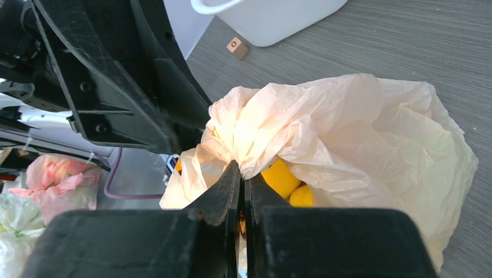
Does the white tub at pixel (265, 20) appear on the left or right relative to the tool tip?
right

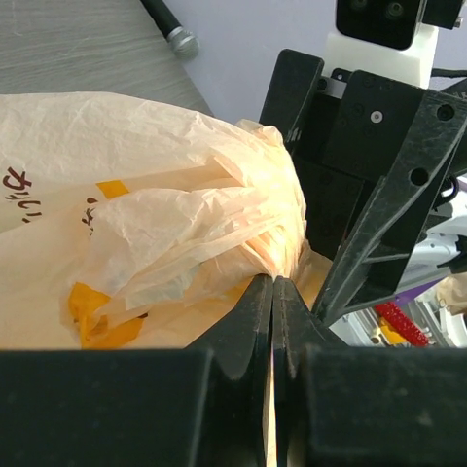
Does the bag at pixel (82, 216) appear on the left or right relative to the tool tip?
left

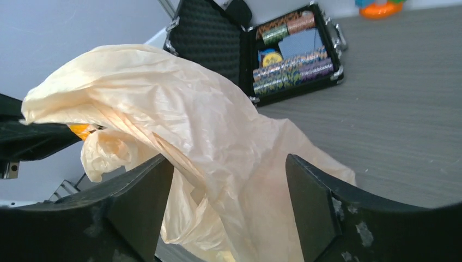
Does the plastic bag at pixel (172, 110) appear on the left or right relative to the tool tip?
left

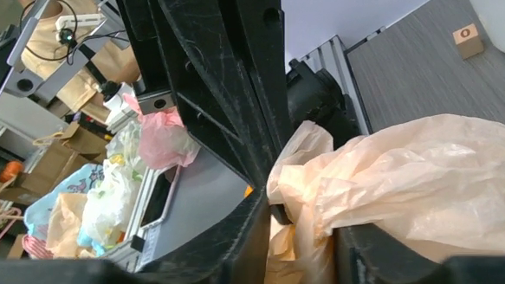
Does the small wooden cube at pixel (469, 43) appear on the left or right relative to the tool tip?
right

